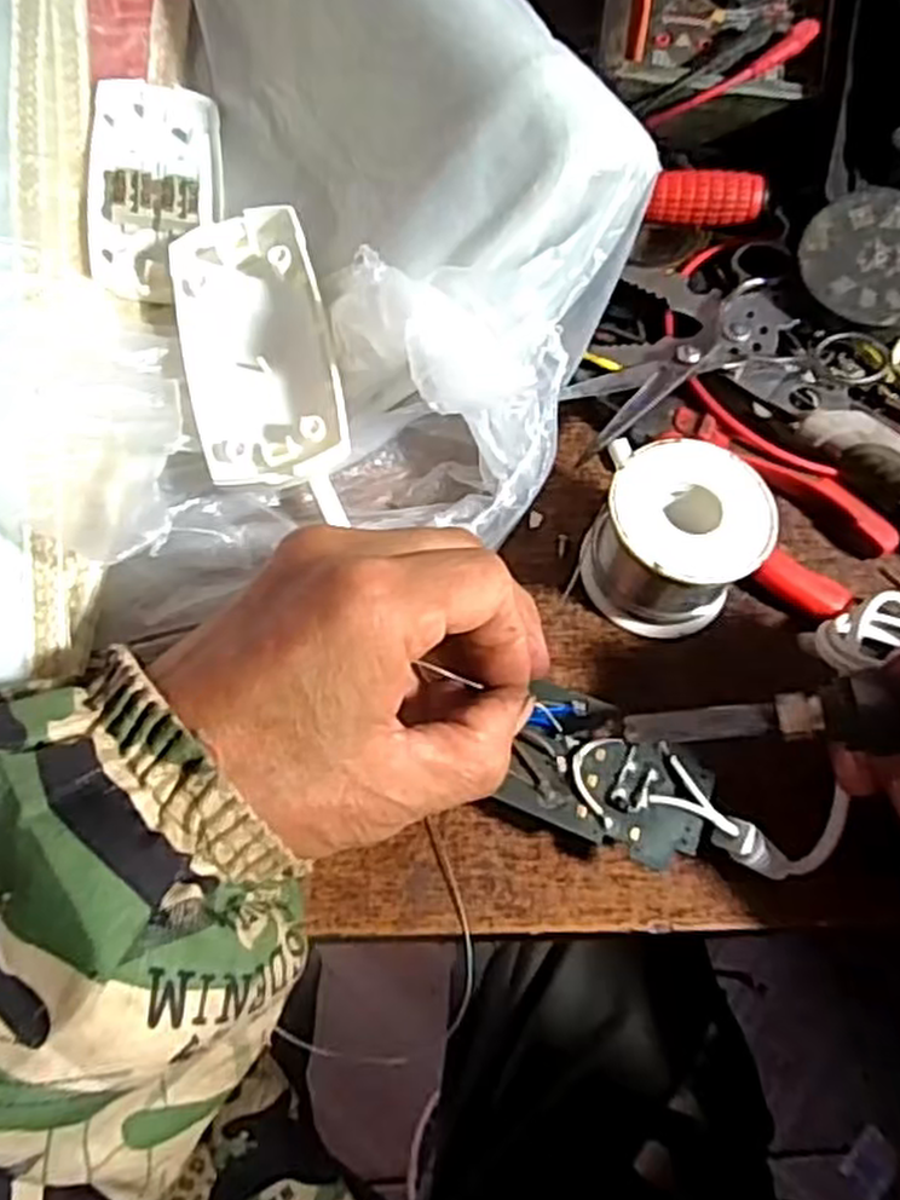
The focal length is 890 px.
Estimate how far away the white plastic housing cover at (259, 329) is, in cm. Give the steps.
Edge pixels: (234, 216), (286, 487)
Real span ≈ 10.1 cm
Apparent span = √((286 − 234)² + (487 − 216)²) = 276 px
Depth = focal length × real span ÷ apparent span = 890 × 10.1 ÷ 276 = 32.6 cm
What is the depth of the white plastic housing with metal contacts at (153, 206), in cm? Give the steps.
Edge pixels: (153, 84), (153, 305)
Real span ≈ 9.2 cm
Apparent span = 305 − 84 = 221 px
Depth = focal length × real span ÷ apparent span = 890 × 9.2 ÷ 221 = 37.0 cm
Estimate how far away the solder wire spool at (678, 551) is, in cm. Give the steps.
Edge pixels: (739, 457), (598, 613)
Real span ≈ 7.2 cm
Apparent span = √((739 − 598)² + (613 − 457)²) = 210 px
Depth = focal length × real span ÷ apparent span = 890 × 7.2 ÷ 210 = 30.5 cm
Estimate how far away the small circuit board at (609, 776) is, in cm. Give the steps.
Edge pixels: (514, 745), (703, 824)
Real span ≈ 6.2 cm
Apparent span = √((703 − 514)² + (824 − 745)²) = 205 px
Depth = focal length × real span ÷ apparent span = 890 × 6.2 ÷ 205 = 26.9 cm
